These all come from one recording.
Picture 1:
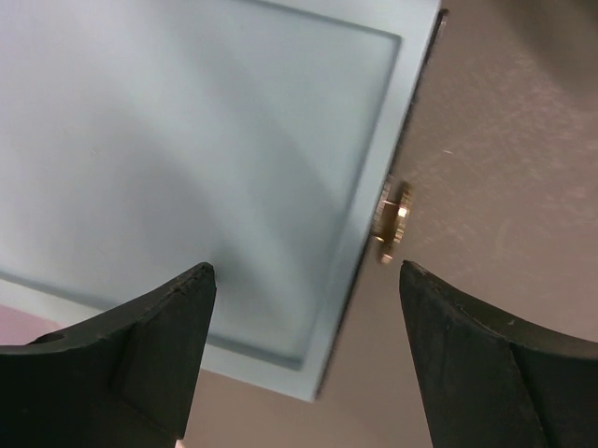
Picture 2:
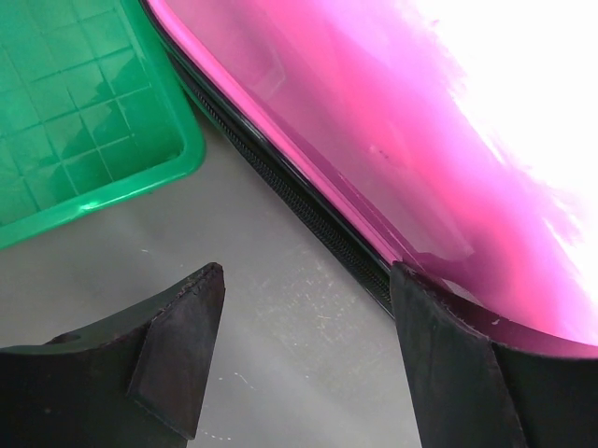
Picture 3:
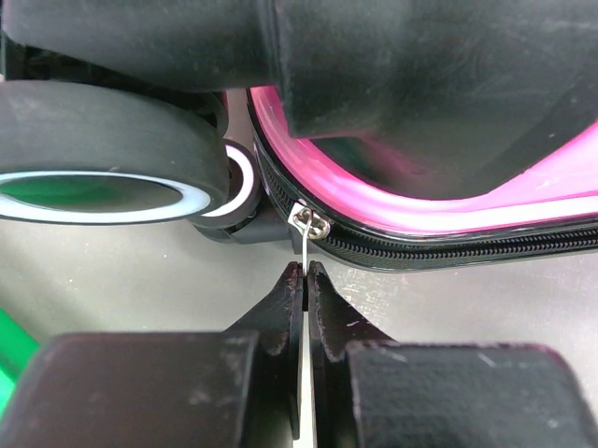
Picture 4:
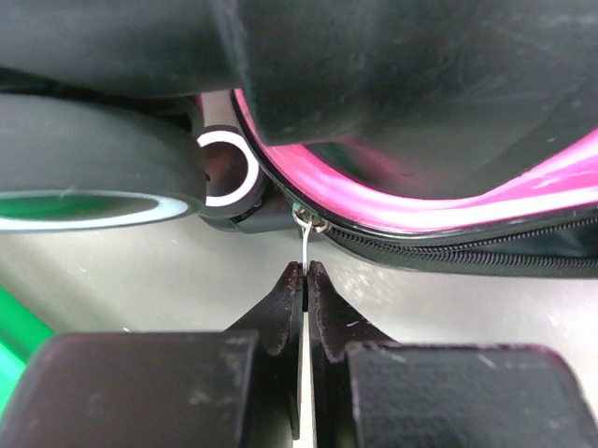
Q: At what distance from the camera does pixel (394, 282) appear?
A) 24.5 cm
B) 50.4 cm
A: A)
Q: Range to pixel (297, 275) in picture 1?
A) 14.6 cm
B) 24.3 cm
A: A)
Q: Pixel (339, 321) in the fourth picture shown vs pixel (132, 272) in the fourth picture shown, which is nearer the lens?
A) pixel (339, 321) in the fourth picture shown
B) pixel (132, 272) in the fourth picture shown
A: A)
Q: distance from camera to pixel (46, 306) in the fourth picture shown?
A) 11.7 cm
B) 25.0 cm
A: B)
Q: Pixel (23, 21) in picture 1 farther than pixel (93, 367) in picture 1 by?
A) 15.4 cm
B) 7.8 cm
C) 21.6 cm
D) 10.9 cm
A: B)
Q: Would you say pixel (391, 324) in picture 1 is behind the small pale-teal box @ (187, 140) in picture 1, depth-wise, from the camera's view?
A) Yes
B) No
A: A)
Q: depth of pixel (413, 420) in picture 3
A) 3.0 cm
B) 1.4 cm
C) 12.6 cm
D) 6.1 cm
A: A)
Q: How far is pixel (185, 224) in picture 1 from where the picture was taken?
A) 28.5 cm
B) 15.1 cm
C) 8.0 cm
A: B)
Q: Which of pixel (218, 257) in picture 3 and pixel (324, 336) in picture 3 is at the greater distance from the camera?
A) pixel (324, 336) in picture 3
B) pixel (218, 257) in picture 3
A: B)
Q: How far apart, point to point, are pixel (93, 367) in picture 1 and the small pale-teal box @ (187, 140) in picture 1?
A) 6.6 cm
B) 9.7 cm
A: B)
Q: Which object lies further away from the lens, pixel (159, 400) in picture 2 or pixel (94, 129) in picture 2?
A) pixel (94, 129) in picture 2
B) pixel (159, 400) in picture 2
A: A)
